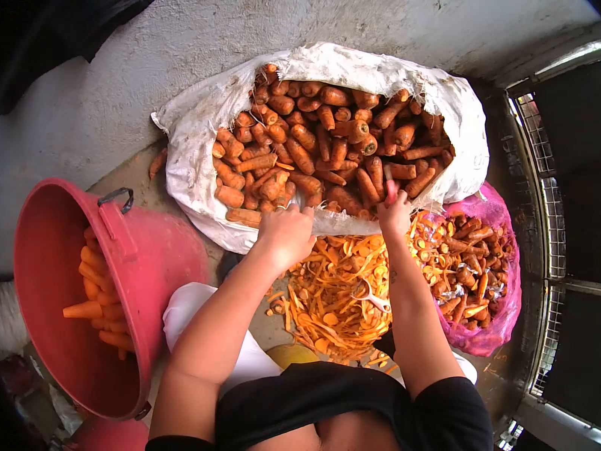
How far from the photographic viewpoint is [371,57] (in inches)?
19.90

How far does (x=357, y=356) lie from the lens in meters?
0.773

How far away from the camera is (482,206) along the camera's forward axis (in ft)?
2.194

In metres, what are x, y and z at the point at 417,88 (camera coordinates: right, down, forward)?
(0.304, -0.379, 0.485)

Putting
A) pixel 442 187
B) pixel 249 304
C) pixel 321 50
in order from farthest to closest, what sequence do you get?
pixel 442 187, pixel 321 50, pixel 249 304

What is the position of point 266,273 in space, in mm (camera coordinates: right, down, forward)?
(-41, 56, 266)

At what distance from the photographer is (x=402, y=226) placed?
509mm

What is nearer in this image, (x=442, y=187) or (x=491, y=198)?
(x=442, y=187)

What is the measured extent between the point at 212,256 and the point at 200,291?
1.406ft

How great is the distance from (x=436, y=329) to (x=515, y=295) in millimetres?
819

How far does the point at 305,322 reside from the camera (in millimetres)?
750

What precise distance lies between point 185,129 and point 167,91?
13.6 centimetres

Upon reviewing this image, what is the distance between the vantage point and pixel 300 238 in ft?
0.997

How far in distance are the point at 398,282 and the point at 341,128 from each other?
42.6 centimetres

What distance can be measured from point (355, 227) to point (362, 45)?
2.071 ft

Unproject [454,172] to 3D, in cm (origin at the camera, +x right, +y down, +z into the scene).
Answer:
(44.6, -16.4, 55.2)

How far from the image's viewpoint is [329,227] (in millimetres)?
635

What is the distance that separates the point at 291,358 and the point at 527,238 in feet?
5.218

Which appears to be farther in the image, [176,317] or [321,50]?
[321,50]

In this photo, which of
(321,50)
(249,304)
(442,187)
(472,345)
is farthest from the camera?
(472,345)

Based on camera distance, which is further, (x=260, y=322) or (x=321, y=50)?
(x=260, y=322)

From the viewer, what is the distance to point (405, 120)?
0.584 metres

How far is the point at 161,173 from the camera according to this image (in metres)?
0.714
